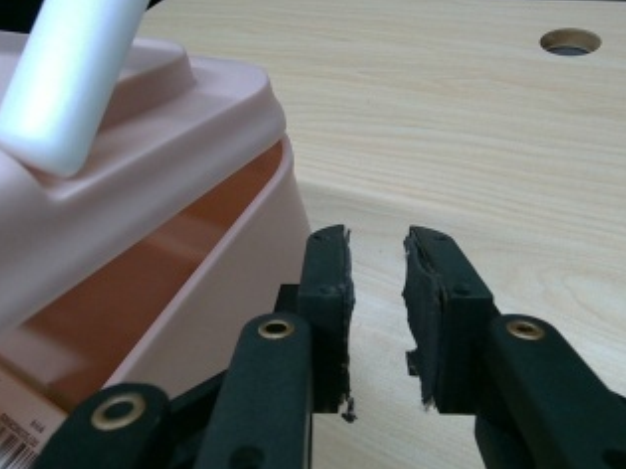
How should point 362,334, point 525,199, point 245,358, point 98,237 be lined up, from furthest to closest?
point 525,199
point 362,334
point 98,237
point 245,358

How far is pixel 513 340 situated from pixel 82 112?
0.10 meters

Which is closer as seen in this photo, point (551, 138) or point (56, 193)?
point (56, 193)

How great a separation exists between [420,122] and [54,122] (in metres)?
0.28

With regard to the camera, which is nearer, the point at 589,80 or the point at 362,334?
the point at 362,334

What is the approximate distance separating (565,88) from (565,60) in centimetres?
4.2

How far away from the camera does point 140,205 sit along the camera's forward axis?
4.86 inches

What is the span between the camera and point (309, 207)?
0.31 meters

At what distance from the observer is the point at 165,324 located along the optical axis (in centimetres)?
9.3

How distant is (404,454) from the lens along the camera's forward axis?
194mm

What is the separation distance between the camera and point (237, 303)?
12.6 centimetres

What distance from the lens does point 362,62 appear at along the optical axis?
0.42 metres

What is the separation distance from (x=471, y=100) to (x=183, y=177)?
0.939 feet

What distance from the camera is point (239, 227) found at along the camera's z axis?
5.15 inches

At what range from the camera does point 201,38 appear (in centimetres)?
52.3

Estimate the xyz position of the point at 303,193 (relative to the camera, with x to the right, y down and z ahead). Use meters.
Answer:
(-0.007, -0.030, 0.316)

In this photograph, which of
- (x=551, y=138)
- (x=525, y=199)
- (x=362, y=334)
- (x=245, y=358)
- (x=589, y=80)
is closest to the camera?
(x=245, y=358)

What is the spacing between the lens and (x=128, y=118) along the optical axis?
135mm

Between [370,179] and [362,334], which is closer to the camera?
[362,334]

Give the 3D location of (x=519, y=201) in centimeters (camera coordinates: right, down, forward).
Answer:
(13.3, -2.1, 27.0)

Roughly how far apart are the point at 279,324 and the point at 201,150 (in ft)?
0.26

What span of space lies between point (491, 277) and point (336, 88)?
23.6 centimetres

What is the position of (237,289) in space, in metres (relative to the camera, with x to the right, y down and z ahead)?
(-0.021, 0.015, 0.122)
